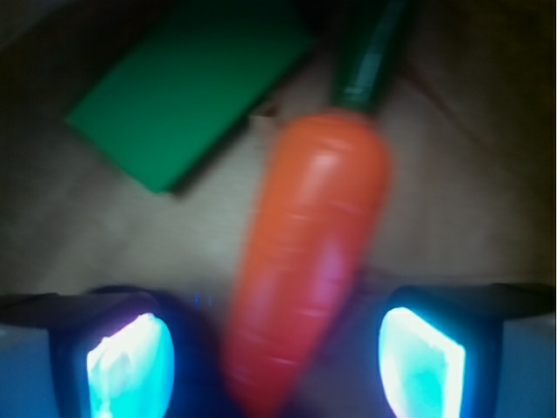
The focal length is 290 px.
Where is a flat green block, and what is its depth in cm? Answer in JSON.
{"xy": [187, 91], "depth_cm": 7.3}
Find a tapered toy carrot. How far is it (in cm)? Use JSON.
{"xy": [309, 262], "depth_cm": 6.4}
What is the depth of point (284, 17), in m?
0.073
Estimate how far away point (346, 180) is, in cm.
6.2
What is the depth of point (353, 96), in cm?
6.8
